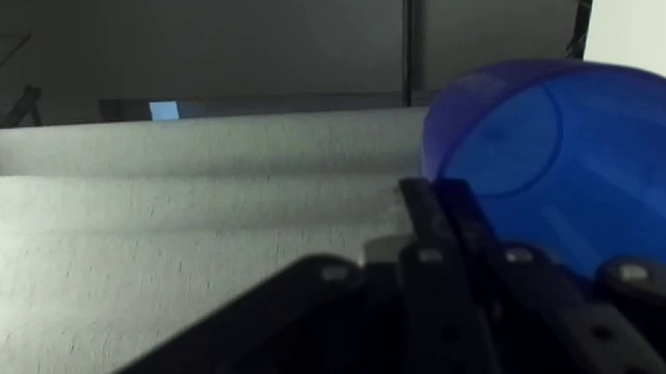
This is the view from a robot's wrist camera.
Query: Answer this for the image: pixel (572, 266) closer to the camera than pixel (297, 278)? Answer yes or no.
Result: no
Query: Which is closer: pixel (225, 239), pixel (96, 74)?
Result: pixel (225, 239)
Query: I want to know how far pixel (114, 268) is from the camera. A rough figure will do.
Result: 1570 mm
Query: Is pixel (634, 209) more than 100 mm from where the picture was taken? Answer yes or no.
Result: yes
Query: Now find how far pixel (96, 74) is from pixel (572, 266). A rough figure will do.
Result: 3295 mm
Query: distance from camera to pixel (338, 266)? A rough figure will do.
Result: 123 mm
